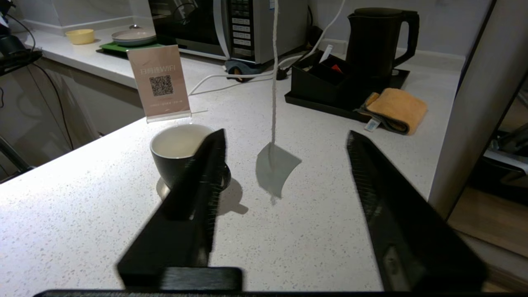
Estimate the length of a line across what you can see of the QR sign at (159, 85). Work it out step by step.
Physical span ≈ 4.3 cm
Opposite edges: (151, 87), (171, 84)
Apparent span = √((171 − 151)² + (87 − 84)²) = 20 px
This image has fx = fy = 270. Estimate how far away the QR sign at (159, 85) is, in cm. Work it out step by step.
Depth = focal length × physical span ÷ apparent span = 270 × 4.3 ÷ 20 = 58.0 cm
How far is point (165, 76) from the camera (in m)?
0.573
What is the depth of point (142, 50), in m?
0.531
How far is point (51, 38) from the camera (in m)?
1.298
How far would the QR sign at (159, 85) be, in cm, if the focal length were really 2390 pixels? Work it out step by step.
Depth = focal length × physical span ÷ apparent span = 2390 × 4.3 ÷ 20 = 513.9 cm
